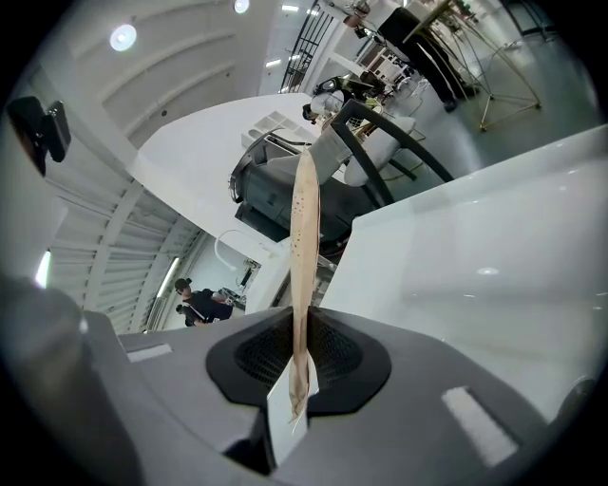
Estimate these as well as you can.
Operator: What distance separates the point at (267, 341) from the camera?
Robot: Approx. 75 mm.
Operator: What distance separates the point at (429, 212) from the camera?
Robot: Approx. 130 mm.
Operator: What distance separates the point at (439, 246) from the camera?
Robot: Approx. 109 mm.
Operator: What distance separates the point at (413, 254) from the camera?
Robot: Approx. 132 mm.
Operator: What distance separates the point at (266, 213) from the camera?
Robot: Approx. 1211 mm.
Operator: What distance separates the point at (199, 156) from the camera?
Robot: Approx. 1874 mm.
